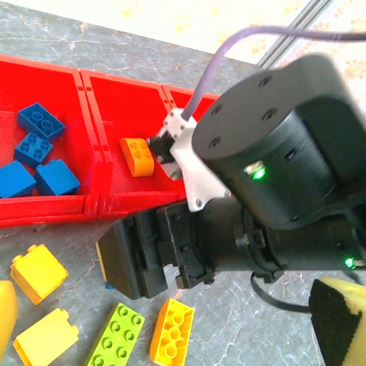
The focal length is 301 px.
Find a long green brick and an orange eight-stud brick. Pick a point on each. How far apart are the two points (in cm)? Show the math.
Long green brick: pixel (115, 335), depth ≈ 27.9 cm
Orange eight-stud brick: pixel (172, 329), depth ≈ 30.8 cm
Gap in the image plane ≈ 5.6 cm
Depth gap = 30.8 - 27.9 = 2.9 cm
Distance = √(gap in the image plane² + depth gap²) = √(5.6² + 2.9²) = 6.3 cm
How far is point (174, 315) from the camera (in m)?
0.32
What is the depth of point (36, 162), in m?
0.34
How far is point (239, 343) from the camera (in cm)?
35.8
